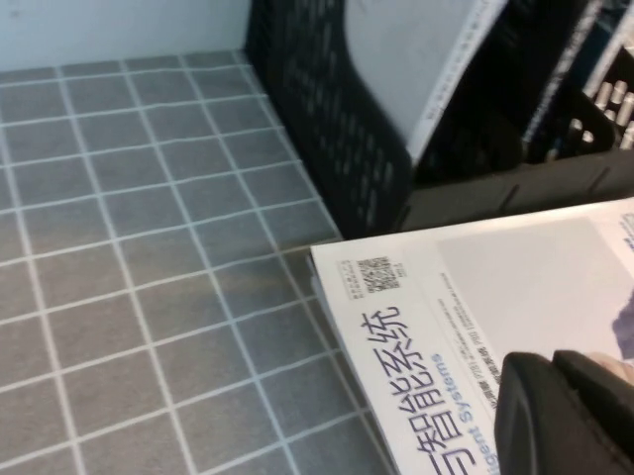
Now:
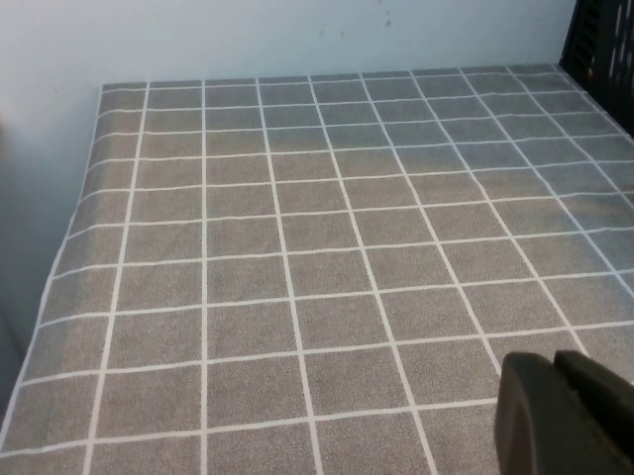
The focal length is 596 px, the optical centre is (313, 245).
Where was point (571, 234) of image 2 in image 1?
[218, 327]
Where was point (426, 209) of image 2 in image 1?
[50, 316]
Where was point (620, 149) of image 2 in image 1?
[289, 185]
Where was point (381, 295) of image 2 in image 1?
out of view
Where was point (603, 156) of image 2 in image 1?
[269, 199]
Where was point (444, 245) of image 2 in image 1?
[66, 376]
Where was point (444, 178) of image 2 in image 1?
[81, 257]
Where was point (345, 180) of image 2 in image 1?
out of view
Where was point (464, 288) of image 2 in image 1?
[81, 445]
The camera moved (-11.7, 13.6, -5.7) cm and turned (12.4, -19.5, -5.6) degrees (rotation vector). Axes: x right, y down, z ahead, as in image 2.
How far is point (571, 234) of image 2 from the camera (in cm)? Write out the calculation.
Match in image 1: (218, 327)
Lens distortion: small
Corrected for the turn = (218, 327) rotated by (-12.4, 19.5, 5.6) degrees = (409, 466)
Parallax in y = 466 - 234 = 232 px
Pixels from centre = 466 - 245 = 221 px
Depth = (focal length · move down - pixels from centre · move ahead) / parallax = (596 · 13.6 - 221 · (-5.7)) / 232 = (8105.6 - (-1259.7)) / 232 = 9365.3 / 232 = 40.4 cm
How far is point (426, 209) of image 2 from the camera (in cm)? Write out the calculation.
Match in image 1: (50, 316)
Lens distortion: small
Corrected for the turn = (50, 316) rotated by (-12.4, 19.5, 5.6) degrees = (251, 425)
Parallax in y = 425 - 209 = 216 px
Pixels from centre = 425 - 245 = 180 px
Depth = (focal length · move down - pixels from centre · move ahead) / parallax = (596 · 13.6 - 180 · (-5.7)) / 216 = (8105.6 - (-1026)) / 216 = 9131.6 / 216 = 42.3 cm
